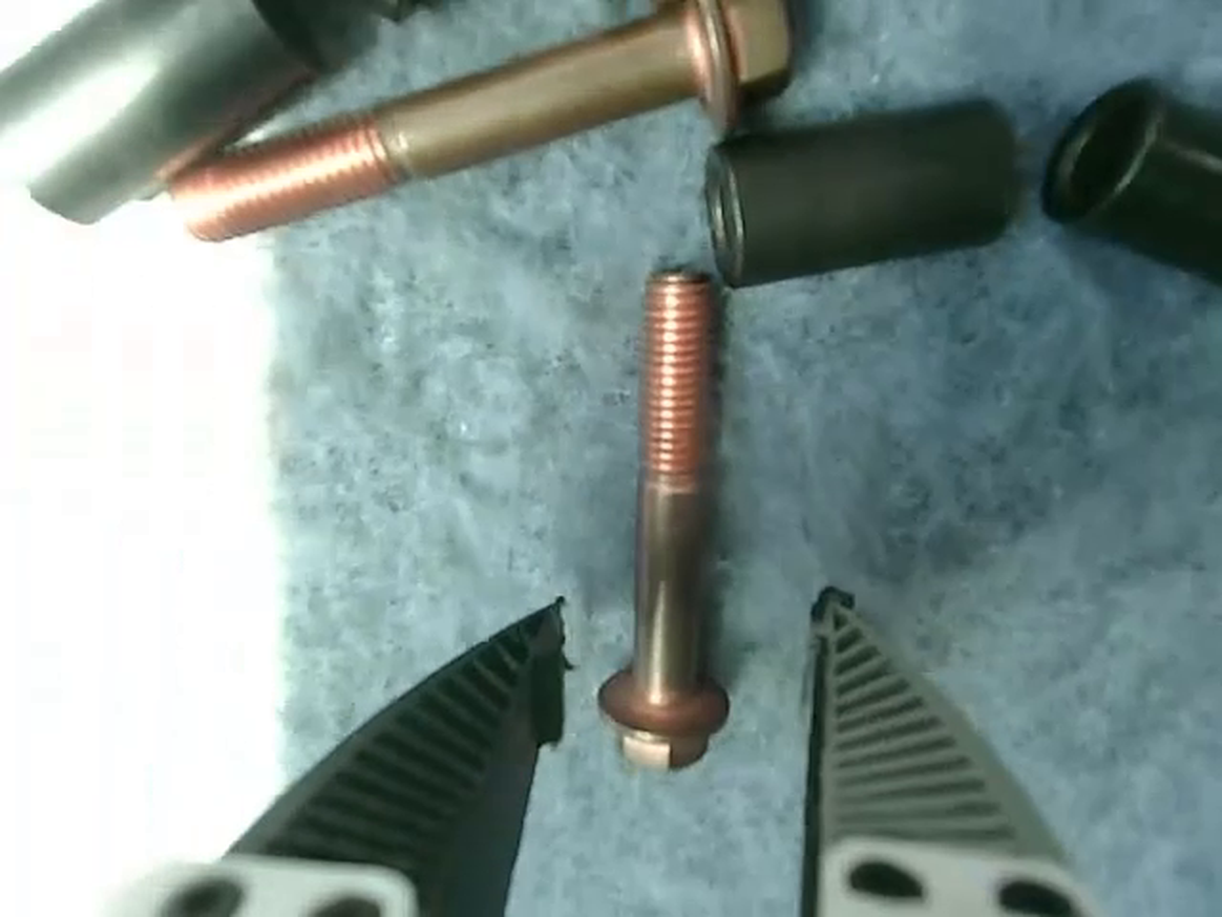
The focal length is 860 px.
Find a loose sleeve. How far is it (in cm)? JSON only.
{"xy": [869, 188], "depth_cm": 10.0}
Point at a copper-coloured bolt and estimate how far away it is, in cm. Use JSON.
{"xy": [673, 461], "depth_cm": 12.4}
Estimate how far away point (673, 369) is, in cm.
11.9
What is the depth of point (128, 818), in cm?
15.9
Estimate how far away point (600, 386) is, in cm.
12.4
